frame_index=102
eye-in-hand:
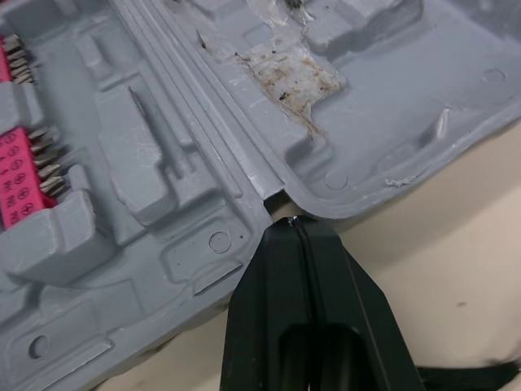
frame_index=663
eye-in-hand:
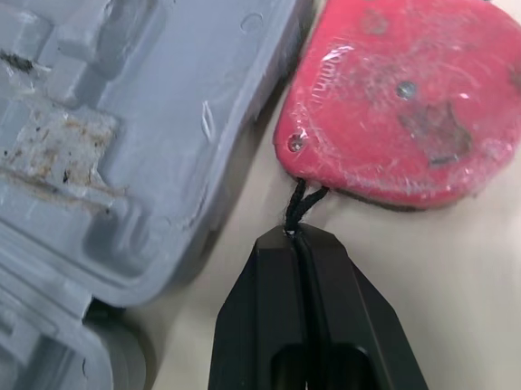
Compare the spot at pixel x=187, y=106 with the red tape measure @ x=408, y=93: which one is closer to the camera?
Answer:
red tape measure @ x=408, y=93
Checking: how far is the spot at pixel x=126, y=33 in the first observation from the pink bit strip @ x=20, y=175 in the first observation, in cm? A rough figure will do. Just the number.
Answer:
9
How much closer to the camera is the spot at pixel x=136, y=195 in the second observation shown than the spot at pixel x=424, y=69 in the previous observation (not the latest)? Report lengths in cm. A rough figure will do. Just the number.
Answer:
2
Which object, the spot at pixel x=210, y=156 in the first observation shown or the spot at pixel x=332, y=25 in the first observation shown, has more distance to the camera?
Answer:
spot at pixel x=332, y=25 in the first observation shown
